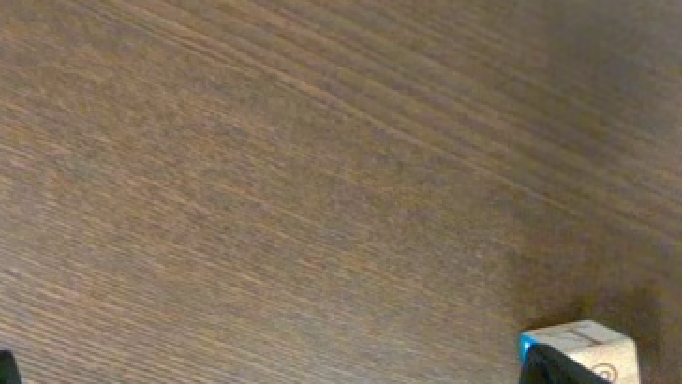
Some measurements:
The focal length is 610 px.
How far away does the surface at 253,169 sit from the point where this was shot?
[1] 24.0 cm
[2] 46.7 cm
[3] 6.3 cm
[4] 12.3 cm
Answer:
1
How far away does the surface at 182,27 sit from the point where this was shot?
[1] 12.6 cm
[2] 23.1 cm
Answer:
2
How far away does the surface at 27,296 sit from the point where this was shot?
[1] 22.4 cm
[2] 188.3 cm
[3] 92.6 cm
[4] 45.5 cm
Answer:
1
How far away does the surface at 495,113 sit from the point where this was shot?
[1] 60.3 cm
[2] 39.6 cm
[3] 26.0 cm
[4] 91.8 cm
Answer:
3
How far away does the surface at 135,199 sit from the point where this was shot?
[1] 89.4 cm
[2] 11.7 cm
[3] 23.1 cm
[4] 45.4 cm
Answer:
3
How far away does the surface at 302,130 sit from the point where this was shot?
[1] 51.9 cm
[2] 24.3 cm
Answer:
2
